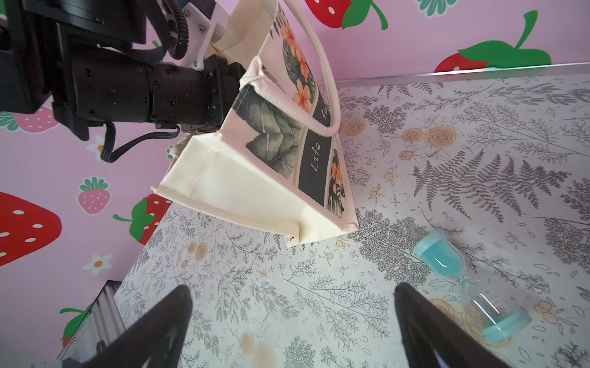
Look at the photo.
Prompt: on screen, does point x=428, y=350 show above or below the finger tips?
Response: below

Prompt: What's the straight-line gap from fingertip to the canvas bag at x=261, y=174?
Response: approximately 11.7 cm

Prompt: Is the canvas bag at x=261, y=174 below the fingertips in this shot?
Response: no

